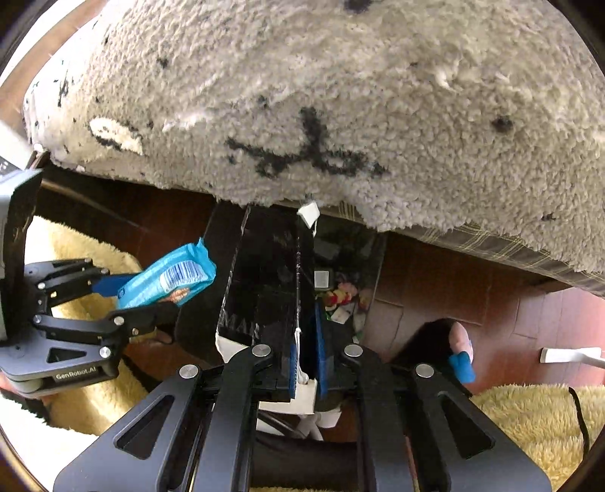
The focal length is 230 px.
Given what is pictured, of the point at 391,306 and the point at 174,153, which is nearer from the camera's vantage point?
the point at 174,153

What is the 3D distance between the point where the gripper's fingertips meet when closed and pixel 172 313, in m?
0.09

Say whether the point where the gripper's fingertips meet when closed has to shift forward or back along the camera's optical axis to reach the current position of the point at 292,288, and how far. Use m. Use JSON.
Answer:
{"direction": "back", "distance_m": 0.022}

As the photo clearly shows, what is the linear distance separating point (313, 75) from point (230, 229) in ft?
0.68

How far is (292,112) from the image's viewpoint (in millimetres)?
93

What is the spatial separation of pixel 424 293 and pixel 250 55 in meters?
0.44

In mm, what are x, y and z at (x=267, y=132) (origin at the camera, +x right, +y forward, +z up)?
(-18, 112, 62)

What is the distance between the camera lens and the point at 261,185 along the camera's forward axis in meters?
0.17

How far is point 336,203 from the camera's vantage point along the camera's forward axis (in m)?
0.16

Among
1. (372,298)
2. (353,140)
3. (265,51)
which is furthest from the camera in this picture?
(372,298)

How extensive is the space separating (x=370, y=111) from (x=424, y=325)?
16.32 inches

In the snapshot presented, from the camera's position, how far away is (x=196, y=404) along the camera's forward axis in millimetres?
54

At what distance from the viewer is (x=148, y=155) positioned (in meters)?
0.17

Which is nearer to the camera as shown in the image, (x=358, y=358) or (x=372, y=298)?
(x=358, y=358)

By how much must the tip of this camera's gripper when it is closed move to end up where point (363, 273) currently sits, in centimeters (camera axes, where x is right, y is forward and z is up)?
(5.4, 7.2, 1.5)

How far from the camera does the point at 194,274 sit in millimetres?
148

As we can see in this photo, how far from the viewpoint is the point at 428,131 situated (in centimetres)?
7.2

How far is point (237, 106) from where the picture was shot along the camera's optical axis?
0.10 metres

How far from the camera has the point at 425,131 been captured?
73 millimetres

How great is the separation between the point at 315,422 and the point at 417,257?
355 mm

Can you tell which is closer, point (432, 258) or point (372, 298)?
point (372, 298)

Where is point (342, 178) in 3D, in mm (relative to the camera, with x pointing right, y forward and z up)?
(22, 122, 38)

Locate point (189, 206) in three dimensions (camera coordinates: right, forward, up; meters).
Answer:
(-0.301, 0.566, 0.115)

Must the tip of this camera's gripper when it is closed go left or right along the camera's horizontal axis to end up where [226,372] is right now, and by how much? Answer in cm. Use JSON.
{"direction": "left", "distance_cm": 2.5}

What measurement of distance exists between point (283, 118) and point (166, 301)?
137mm

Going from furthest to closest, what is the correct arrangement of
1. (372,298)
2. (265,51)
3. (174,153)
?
(372,298), (174,153), (265,51)

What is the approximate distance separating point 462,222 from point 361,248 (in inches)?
4.20
